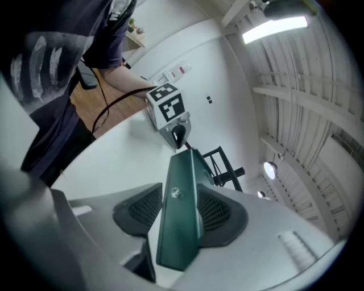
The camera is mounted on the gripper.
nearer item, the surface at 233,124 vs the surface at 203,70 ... surface at 203,70
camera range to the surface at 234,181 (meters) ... 0.94
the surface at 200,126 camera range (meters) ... 2.58
